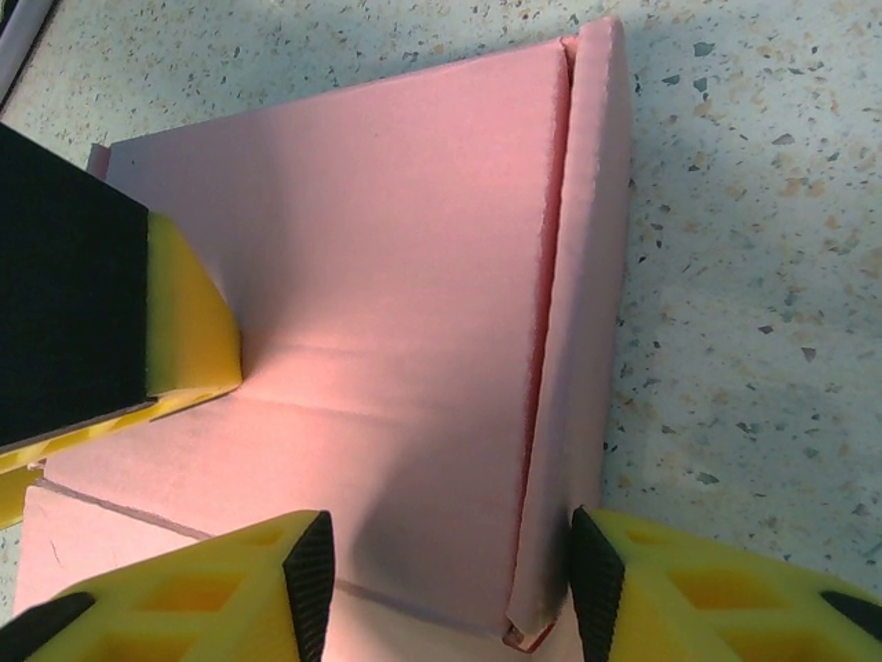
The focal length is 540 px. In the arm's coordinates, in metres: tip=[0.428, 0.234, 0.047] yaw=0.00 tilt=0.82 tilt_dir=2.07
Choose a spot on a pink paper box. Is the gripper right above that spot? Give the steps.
Pink paper box: pixel (408, 237)
Where the gripper would land: (451, 537)
Offset right in the picture ≈ -0.004 m
Offset up in the picture ≈ 0.054 m
Picture right, in the arm's axes = (cos(yaw), sin(yaw)) = (cos(0.00), sin(0.00)) = (1.000, 0.000)
Picture up, in the arm's axes = (-sin(yaw), cos(yaw)) = (0.000, 1.000)
Move = offset right × picture right + offset up × picture up = -0.004 × (1.000, 0.000) + 0.054 × (0.000, 1.000) = (-0.004, 0.054) m
Goal = tip + move = (0.428, 0.234) + (-0.004, 0.054) = (0.424, 0.288) m
Length of the move = √((-0.004)² + 0.054²) = 0.054 m
Lined up (within 0.02 m)? 0.054 ≥ 0.02, so no
